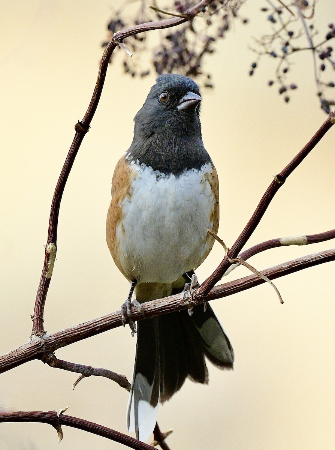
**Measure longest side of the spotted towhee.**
About 18.5 cm

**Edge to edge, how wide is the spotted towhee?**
About 5.2 cm

